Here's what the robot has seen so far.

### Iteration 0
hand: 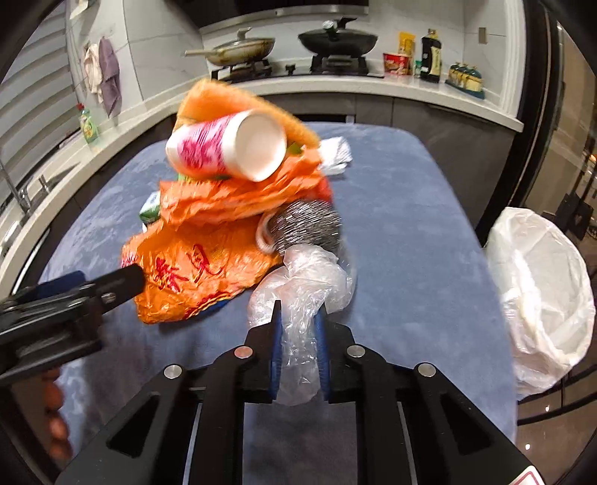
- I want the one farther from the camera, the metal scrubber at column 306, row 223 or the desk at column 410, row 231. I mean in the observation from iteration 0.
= desk

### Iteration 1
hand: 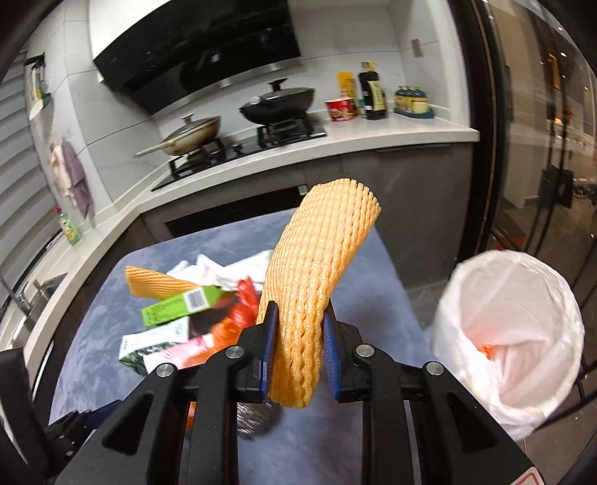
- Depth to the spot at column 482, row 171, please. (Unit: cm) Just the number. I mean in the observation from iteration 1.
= 61.5
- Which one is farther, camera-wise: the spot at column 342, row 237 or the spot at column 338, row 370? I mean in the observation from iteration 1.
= spot at column 342, row 237
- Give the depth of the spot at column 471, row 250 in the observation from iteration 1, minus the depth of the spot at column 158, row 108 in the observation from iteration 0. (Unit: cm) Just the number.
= 18.5
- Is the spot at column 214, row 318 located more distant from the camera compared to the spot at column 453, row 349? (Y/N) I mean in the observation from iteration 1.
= Y
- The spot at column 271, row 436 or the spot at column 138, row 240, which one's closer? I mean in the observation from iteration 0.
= spot at column 271, row 436
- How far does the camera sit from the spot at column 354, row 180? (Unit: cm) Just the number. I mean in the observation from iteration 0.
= 28.7
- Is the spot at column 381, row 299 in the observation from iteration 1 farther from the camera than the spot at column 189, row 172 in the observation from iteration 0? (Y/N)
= Y
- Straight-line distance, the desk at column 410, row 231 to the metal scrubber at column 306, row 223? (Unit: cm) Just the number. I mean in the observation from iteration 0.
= 12.4
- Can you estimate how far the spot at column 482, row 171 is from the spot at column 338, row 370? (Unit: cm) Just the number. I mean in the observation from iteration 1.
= 91.3
